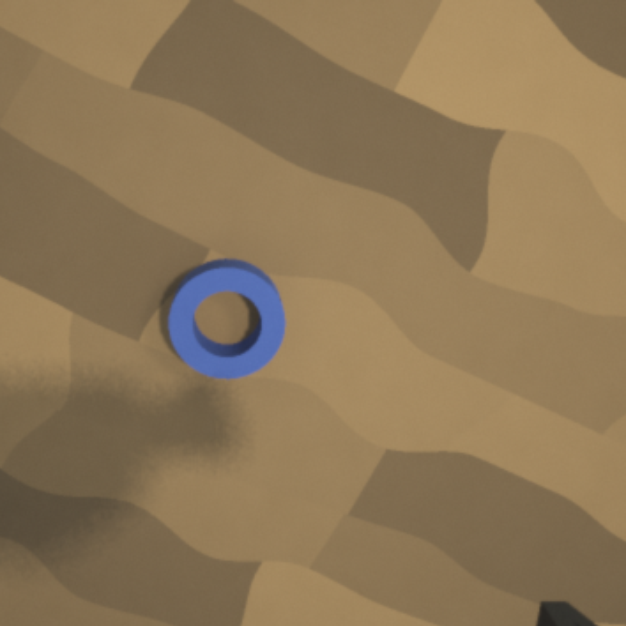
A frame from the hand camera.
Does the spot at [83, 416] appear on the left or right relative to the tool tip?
Easy: left.

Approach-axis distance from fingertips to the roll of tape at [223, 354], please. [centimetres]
Close to 21.0 cm.

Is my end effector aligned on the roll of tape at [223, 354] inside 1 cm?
no

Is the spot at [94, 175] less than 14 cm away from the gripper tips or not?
no

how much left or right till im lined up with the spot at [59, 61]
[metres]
Roughly 0.077 m left.

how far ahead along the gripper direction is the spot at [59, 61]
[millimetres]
225 mm forward.

